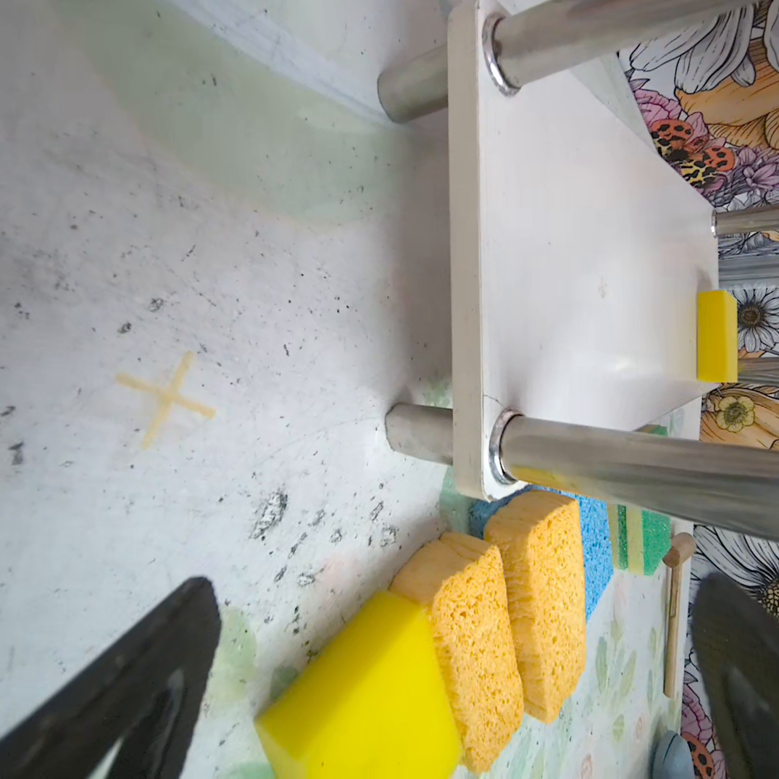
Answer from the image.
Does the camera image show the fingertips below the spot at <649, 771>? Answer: no
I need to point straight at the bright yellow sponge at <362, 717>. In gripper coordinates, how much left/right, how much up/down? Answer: left by 3.7 centimeters; down by 12.5 centimeters
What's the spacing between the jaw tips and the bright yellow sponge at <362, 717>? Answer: 13.9 centimeters
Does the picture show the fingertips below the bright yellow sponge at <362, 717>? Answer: no
